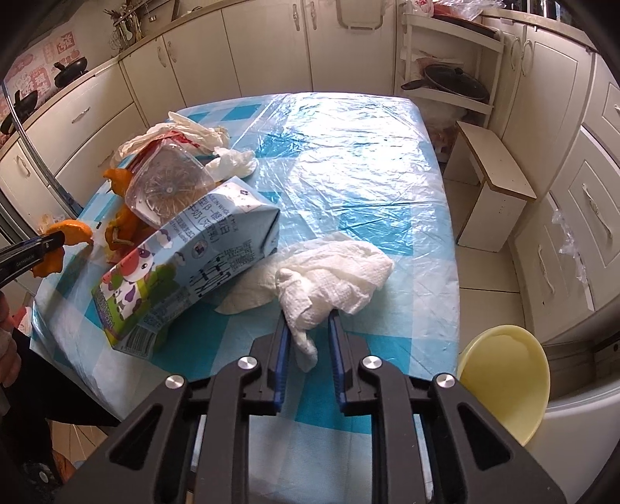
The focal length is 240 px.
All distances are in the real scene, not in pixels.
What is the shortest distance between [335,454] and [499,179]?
2.144ft

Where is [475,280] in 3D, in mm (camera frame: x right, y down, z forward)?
(480, 62, 574)

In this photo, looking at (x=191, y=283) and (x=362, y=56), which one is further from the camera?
(x=362, y=56)

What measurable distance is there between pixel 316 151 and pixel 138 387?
0.270 meters

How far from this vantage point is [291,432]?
0.100 metres

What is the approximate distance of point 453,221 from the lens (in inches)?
27.16

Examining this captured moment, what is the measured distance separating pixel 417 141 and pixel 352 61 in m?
0.858

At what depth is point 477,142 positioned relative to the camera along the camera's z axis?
0.532 metres

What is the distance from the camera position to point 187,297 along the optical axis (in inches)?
4.84

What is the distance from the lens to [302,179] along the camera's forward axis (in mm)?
214

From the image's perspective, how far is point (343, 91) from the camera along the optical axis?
2.871 feet

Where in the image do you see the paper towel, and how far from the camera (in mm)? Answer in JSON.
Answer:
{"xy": [333, 275], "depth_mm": 127}

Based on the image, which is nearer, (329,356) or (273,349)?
(273,349)

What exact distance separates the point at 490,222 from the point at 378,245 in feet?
1.991

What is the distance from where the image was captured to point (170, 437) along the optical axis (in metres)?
0.041

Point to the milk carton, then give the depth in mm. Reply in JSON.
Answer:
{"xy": [186, 267], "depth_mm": 113}

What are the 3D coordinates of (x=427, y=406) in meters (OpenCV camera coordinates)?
(0.039, 0.049, 0.062)

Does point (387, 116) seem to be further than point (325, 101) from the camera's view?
No

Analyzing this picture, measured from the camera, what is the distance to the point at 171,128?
0.176m
